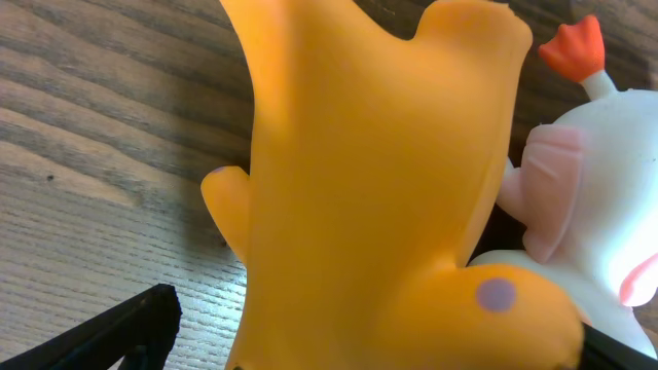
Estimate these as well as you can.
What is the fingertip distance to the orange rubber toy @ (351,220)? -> The orange rubber toy @ (351,220) is 35 millimetres away.
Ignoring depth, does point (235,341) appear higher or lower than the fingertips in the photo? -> Point (235,341) is lower in the photo.
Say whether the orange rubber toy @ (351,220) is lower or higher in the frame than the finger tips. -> The orange rubber toy @ (351,220) is higher in the frame.
